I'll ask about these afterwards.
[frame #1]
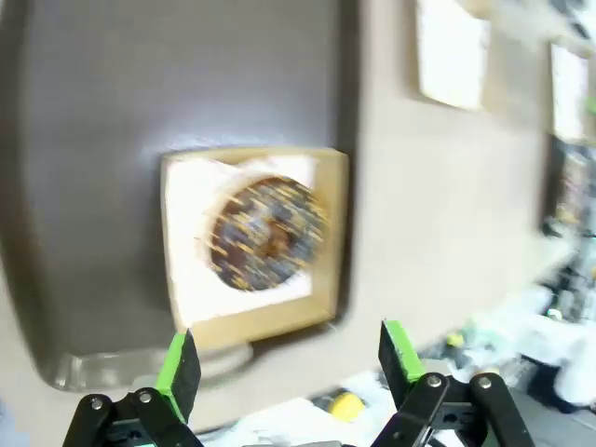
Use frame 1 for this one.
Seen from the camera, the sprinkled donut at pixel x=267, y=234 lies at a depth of 9.5 inches.
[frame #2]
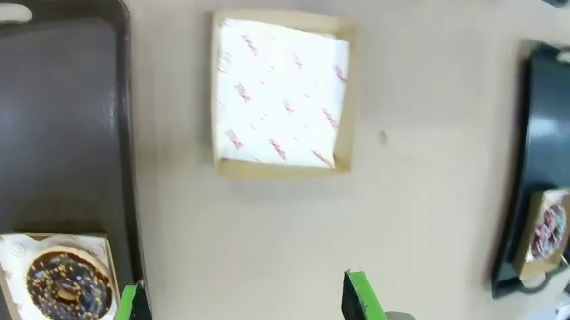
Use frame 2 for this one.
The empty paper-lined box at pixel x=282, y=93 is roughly 5.5 inches across.
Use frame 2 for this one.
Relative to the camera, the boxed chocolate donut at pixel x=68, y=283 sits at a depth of 11.9 inches.
